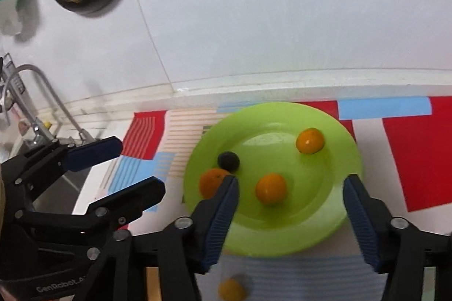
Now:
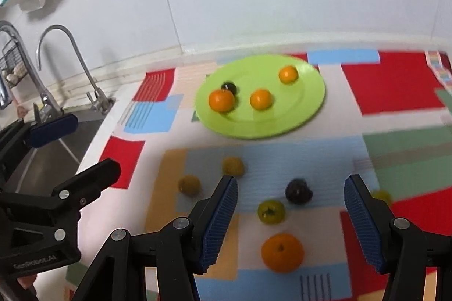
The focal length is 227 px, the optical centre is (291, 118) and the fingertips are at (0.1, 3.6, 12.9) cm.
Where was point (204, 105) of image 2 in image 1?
[193, 188]
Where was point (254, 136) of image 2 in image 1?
[260, 255]
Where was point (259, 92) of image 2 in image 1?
[269, 179]
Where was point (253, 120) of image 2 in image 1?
[259, 223]
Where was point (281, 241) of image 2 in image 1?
out of view
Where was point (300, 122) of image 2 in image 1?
[325, 236]
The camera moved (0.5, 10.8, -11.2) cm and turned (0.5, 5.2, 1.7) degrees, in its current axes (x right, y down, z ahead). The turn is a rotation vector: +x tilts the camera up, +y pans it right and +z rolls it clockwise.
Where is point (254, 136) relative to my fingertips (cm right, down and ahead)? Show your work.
Match in image 1: (260, 255)
Lens distortion: too large to triangulate
Depth ≈ 29.5 cm
Right of the camera ≈ -4.8 cm
Down from the camera ≈ 2.5 cm
From the fingertips = (right, down, depth) - fingertips = (-4.8, 2.5, 29.5) - (0.1, 3.6, 12.9) = (-4.9, -1.1, 16.6) cm
Between the fingers? no
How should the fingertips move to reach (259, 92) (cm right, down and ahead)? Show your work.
Match in image 1: (269, 179)
Lens distortion: small
Corrected for the turn = (269, 179) rotated by (-0.5, -5.2, -1.7) degrees = (250, 183)
Shift in y = 183 - 92 = 91 px
Pixels from centre = 183 - 118 = 65 px
Depth = (focal length · move down - pixels from centre · move ahead) / shift = (227 · 10.8 - 65 · (-11.2)) / 91 = (2451.6 - (-728)) / 91 = 3179.6 / 91 = 34.9 cm
Right of the camera = (x - centre x) · depth / focal length = (259 - 291) · 34.9 / 227 = -4.9 cm
Down from the camera = (y - centre y) · depth / focal length = (92 - 118) · 34.9 / 227 = -4.0 cm
From the fingertips = (right, down, depth) - fingertips = (-4.9, -4.0, 34.9) - (0.1, 3.6, 12.9) = (-5.0, -7.6, 22.0) cm
Between the fingers? no
